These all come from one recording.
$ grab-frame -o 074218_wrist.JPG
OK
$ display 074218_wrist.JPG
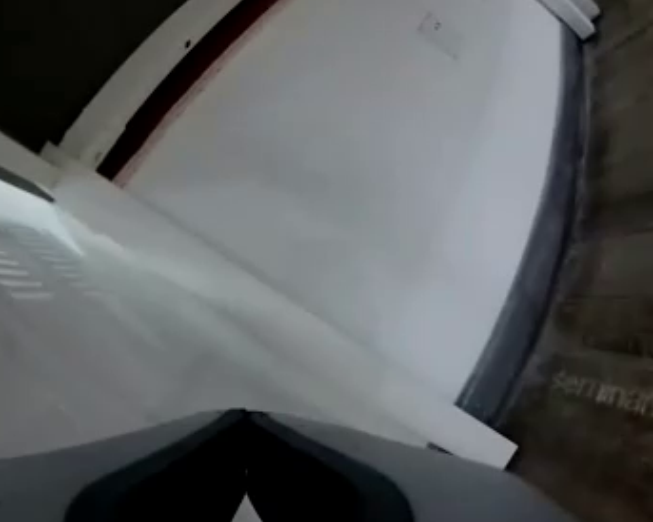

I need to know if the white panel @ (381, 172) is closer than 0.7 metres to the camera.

Yes.

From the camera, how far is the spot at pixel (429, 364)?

~0.378 metres.

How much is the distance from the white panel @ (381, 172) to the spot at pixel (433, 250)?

~0.122 metres.

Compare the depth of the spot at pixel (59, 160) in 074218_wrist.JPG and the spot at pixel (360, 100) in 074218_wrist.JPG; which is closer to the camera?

The spot at pixel (59, 160) in 074218_wrist.JPG.

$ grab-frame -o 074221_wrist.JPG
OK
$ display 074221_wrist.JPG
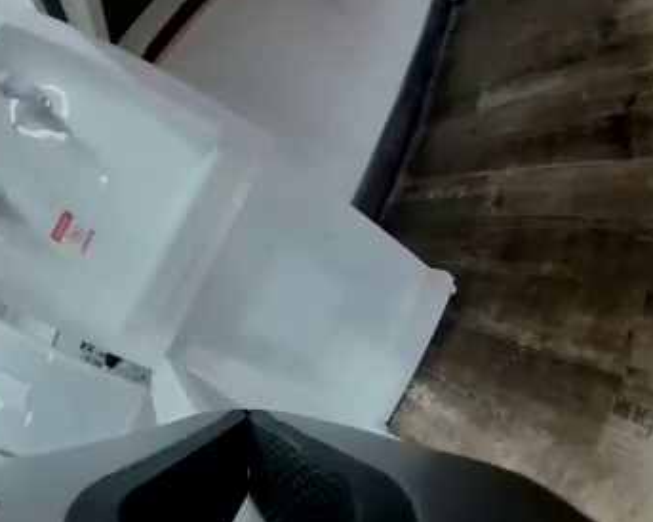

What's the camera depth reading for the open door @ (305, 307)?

~0.389 metres.

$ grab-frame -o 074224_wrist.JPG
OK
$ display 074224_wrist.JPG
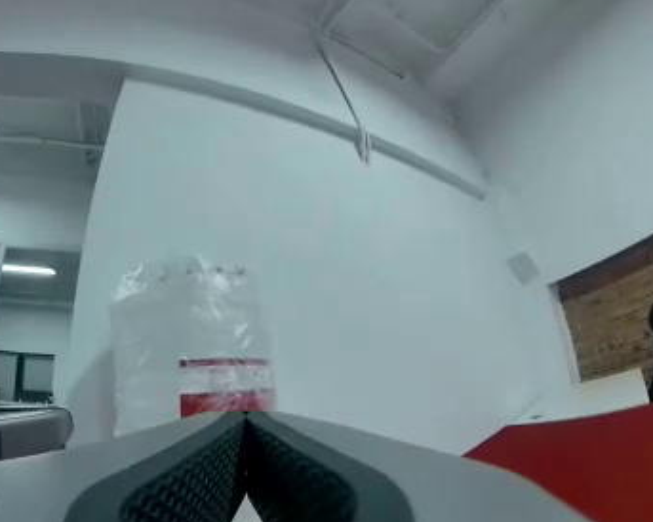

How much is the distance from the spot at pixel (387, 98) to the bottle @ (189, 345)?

~1.753 metres.

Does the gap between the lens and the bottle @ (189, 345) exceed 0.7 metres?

No.

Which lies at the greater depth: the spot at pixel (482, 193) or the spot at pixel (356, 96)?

The spot at pixel (482, 193).

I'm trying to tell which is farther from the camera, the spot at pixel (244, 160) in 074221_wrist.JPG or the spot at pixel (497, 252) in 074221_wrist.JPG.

The spot at pixel (497, 252) in 074221_wrist.JPG.

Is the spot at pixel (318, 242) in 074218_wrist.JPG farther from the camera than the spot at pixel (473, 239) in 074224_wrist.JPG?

No.

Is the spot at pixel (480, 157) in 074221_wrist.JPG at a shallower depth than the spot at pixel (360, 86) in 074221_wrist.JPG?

Yes.

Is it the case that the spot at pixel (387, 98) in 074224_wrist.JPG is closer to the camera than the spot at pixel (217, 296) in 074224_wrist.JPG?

No.

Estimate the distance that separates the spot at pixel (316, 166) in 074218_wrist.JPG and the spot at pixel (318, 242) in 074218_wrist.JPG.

~0.097 metres.

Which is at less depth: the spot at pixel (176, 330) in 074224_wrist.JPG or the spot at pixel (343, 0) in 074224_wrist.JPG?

The spot at pixel (176, 330) in 074224_wrist.JPG.

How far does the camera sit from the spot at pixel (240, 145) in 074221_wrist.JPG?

~0.284 metres.

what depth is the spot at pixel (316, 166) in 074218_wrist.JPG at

~0.359 metres.

